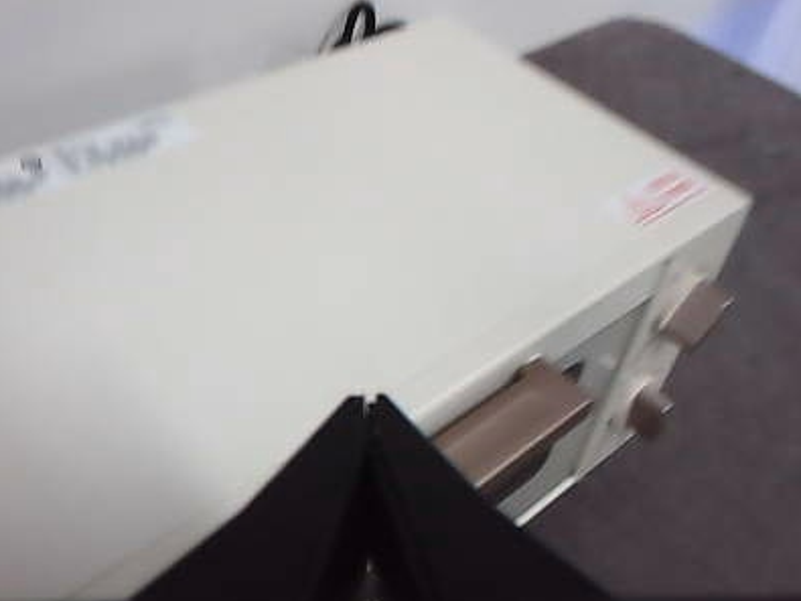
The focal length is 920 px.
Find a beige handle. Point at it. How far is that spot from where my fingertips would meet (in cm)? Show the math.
Where the fingertips would meet: pixel (373, 462), depth: about 12.3 cm
Beige handle: pixel (512, 435), depth: about 32.4 cm
Forward = object depth - fingertip depth = 32.4 - 12.3 = 20.1 cm
Right of the fingertips: about 5.0 cm
Down from the fingertips: about 3.9 cm
Distance = sqrt(forward^2 + right^2 + down^2) = sqrt(20.1^2 + 5.0^2 + 3.9^2) = 21.1 cm
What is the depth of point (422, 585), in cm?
8.3
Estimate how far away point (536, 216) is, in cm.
39.7
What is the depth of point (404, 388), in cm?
31.7
